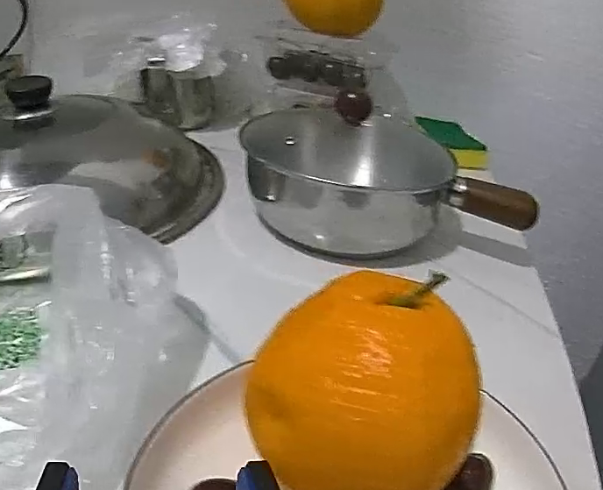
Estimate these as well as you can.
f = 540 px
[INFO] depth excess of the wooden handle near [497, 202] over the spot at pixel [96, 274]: 14.9 cm.
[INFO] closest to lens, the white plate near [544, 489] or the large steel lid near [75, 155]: The white plate.
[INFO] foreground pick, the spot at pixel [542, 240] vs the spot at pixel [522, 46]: The spot at pixel [522, 46].
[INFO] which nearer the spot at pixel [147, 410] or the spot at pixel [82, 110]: The spot at pixel [147, 410].
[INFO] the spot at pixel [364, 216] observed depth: 36.3 cm.
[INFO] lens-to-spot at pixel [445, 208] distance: 49.2 cm.
